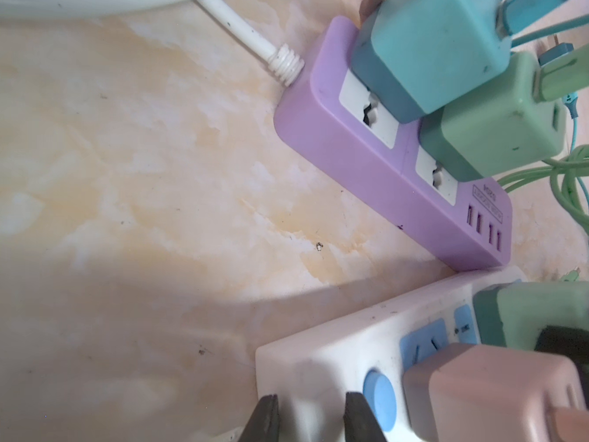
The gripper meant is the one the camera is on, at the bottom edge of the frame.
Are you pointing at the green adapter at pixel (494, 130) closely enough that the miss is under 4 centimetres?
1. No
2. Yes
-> 1.
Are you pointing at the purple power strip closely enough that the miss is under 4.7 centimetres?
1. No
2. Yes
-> 1.
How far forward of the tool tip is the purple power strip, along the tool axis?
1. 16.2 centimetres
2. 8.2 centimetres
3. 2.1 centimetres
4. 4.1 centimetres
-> 2.
